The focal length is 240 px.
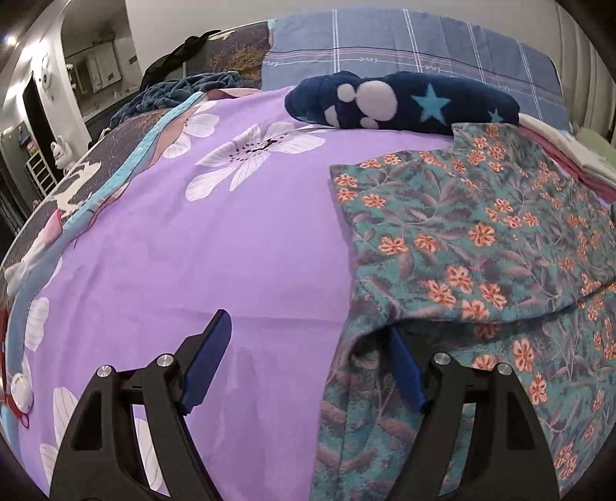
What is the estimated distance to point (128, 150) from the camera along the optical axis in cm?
41.9

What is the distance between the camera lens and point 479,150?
0.675 feet

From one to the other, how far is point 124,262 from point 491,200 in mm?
369

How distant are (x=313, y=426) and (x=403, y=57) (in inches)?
39.75

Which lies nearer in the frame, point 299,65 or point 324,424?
point 324,424

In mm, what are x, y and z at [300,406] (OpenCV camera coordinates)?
(-3, 74, 95)

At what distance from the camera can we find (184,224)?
0.230m

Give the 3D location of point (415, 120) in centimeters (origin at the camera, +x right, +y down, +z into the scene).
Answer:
(15.0, -17.8, 26.5)

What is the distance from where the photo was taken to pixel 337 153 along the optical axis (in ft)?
0.826

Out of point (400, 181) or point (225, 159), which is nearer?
point (400, 181)

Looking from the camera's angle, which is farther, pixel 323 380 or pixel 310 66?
pixel 310 66

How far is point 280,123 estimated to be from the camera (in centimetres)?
40.8

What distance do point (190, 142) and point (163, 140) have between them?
6.9 centimetres

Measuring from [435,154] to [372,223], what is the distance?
14.5 centimetres

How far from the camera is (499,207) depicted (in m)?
0.155

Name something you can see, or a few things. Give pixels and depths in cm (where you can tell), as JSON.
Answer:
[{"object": "blue plaid pillow", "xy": [404, 50]}, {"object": "smooth purple bedsheet", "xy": [200, 246], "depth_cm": 19.2}]

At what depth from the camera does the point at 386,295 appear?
10.8 centimetres

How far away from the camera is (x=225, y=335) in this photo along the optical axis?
4.15 inches
